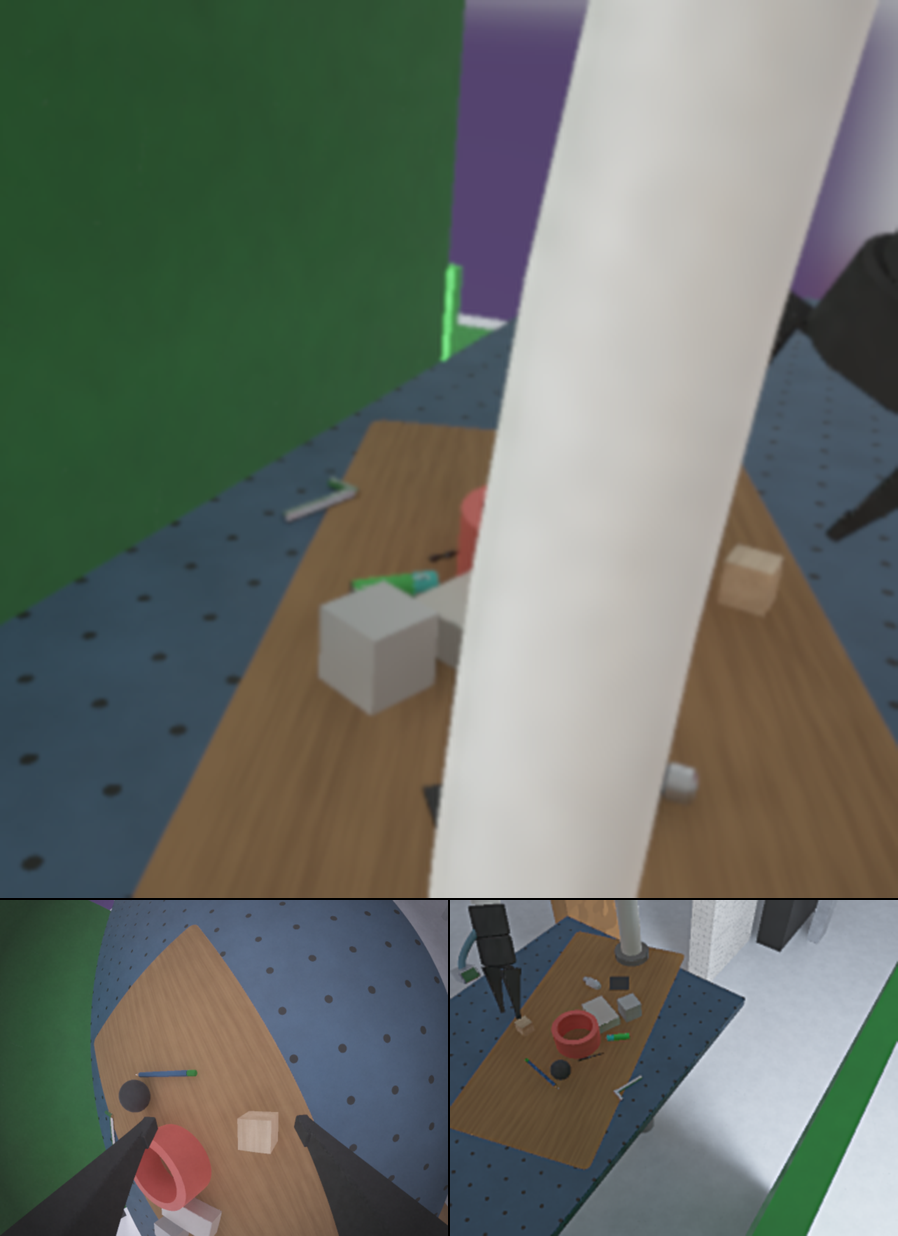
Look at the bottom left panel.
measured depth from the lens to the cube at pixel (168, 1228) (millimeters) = 188
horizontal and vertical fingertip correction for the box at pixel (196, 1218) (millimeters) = left by 35; down by 164
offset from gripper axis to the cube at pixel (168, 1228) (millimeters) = left by 84; down by 222
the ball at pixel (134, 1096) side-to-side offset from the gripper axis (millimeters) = left by 107
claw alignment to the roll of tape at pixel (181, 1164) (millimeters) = left by 42; down by 73
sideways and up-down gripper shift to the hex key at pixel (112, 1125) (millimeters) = left by 207; down by 127
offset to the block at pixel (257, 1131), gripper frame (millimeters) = right by 25; down by 26; forward by 25
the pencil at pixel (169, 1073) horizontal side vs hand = left
